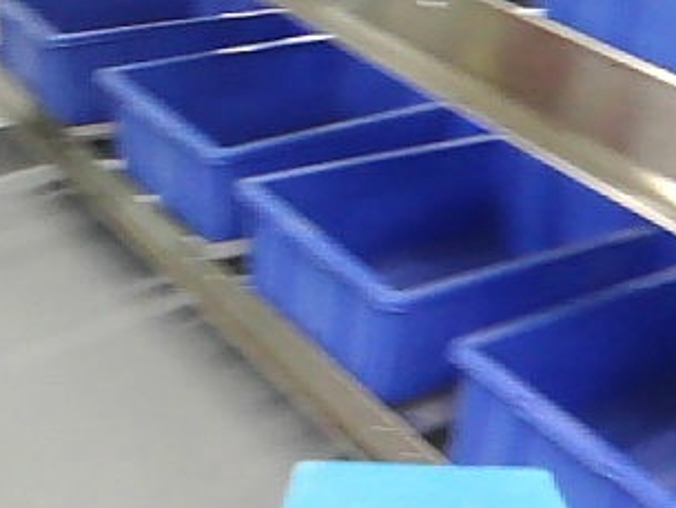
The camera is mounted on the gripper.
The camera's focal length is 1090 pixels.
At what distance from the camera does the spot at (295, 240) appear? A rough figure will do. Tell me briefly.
Approximately 4 feet.
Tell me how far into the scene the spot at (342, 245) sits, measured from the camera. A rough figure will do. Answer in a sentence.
It's 5 feet away.
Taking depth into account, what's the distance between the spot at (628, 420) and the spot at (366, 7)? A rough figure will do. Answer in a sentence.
My estimate is 2 feet.
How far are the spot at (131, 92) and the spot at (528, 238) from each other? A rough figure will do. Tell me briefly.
About 2 feet apart.
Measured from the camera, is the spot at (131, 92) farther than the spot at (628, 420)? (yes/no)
yes
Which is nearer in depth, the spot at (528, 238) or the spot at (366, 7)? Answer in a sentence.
It looks like the spot at (366, 7) is nearer.
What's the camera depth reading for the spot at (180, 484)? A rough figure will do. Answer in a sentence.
The spot at (180, 484) sits about 6 feet away.
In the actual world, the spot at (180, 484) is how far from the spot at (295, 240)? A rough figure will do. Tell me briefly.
Looks like 2 feet.
